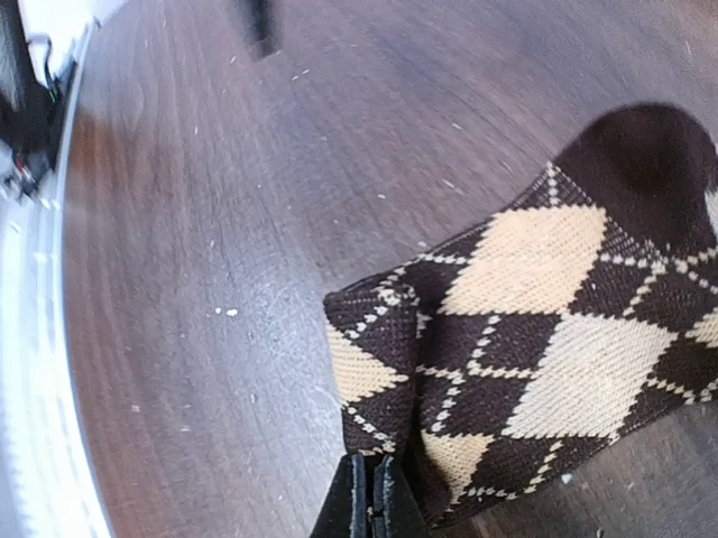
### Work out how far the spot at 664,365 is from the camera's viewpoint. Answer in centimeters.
7.8

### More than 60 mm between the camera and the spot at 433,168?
yes

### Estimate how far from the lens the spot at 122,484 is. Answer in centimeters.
13.3

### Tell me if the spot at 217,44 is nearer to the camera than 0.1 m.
no

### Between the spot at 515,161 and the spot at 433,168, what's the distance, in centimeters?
2.7

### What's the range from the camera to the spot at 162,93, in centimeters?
20.3

